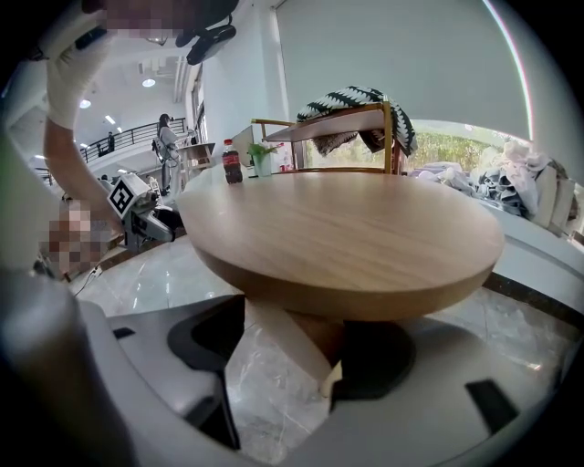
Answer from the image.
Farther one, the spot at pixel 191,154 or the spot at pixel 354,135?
The spot at pixel 191,154.
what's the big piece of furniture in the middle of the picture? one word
table
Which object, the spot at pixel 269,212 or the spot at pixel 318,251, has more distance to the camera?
The spot at pixel 269,212.
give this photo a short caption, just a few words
round wooden table in a bright room
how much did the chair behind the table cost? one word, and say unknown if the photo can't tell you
unknown
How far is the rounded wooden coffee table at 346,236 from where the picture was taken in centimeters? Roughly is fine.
6 centimetres.
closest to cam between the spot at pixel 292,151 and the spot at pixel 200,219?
The spot at pixel 200,219.
